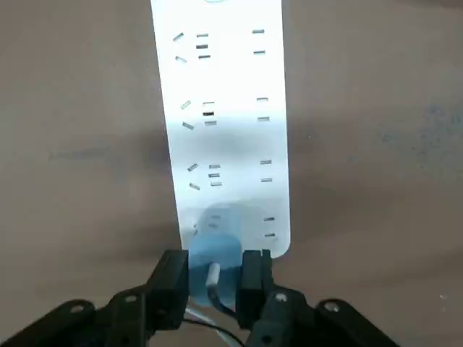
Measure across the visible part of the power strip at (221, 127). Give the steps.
Physical size: about 7.9 cm
Endpoints: (167, 130), (286, 125)
Size in pixels = sqrt((286 - 167)^2 + (130 - 125)^2) = 119 px
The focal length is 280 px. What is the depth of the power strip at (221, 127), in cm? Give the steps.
Depth = focal length * physical size / size in pixels = 280 * 7.9 / 119 = 18.6 cm
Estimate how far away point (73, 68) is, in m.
0.194
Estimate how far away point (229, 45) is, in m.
0.175
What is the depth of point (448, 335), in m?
0.258
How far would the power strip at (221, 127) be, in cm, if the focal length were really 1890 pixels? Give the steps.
Depth = focal length * physical size / size in pixels = 1890 * 7.9 / 119 = 125.5 cm
